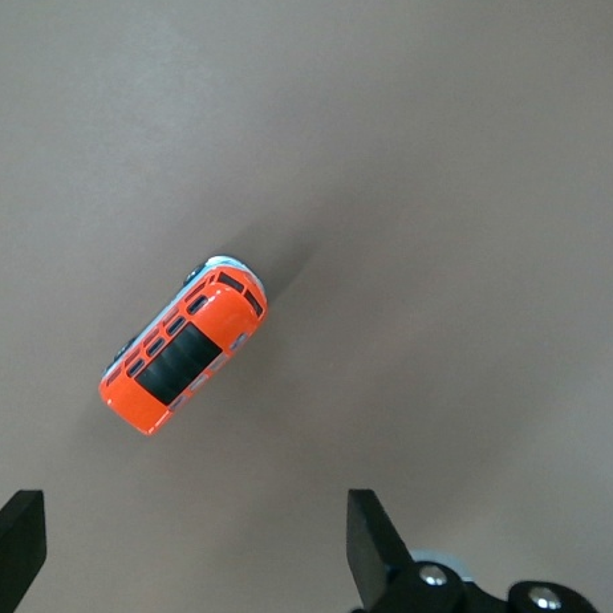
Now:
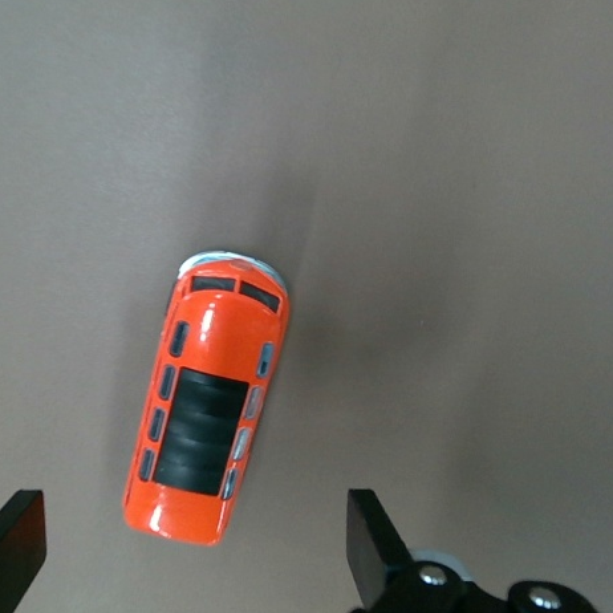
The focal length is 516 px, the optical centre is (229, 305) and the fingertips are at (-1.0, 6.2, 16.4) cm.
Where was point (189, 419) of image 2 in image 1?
[177, 353]
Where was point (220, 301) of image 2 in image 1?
[230, 295]
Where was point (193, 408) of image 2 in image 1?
[183, 348]
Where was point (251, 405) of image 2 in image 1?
[216, 363]
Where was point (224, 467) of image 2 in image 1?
[181, 391]
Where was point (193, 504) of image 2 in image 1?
[149, 404]
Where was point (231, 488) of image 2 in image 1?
[177, 406]
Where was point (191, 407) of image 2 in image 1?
[182, 347]
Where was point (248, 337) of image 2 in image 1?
[236, 324]
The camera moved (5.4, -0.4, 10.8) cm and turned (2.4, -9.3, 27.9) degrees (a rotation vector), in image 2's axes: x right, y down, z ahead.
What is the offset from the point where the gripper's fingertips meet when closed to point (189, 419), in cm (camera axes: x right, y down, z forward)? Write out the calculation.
Same point in image 1: (177, 353)
Lens distortion: small
Corrected for the turn = (177, 353) rotated by (-2.4, 9.3, -27.9) degrees = (292, 373)
Parallax in x = 292 - 189 = 103 px
Pixels from centre = 292 - 229 = 63 px
Depth = (focal length · move right - pixels from centre · move ahead) / parallax = (516 · 5.4 - 63 · 10.8) / 103 = (2786.4 - 680.4) / 103 = 2106 / 103 = 20.4 cm
Right of the camera = (x - centre x) · depth / focal length = (189 - 229) · 20.4 / 516 = -1.6 cm
Down from the camera = (y - centre y) · depth / focal length = (419 - 305) · 20.4 / 516 = 4.5 cm
From the fingertips = (right, down, depth) - fingertips = (-1.6, 4.5, 20.4) - (-1.0, 6.2, 16.4) = (-0.6, -1.7, 4.0) cm
Would closing now pinch that exact spot? no
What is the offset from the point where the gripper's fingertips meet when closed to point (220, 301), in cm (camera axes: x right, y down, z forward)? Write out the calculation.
Same point in image 1: (230, 295)
Lens distortion: small
Corrected for the turn = (230, 295) rotated by (-2.4, 9.3, -27.9) degrees = (312, 296)
Parallax in x = 312 - 220 = 92 px
Pixels from centre = 312 - 229 = 83 px
Depth = (focal length · move right - pixels from centre · move ahead) / parallax = (516 · 5.4 - 83 · 10.8) / 92 = (2786.4 - 896.4) / 92 = 1890 / 92 = 20.5 cm
Right of the camera = (x - centre x) · depth / focal length = (220 - 229) · 20.5 / 516 = -0.4 cm
Down from the camera = (y - centre y) · depth / focal length = (301 - 305) · 20.5 / 516 = -0.2 cm
From the fingertips = (right, down, depth) - fingertips = (-0.4, -0.2, 20.5) - (-1.0, 6.2, 16.4) = (0.6, -6.4, 4.1) cm
Would closing now pinch that exact spot? no
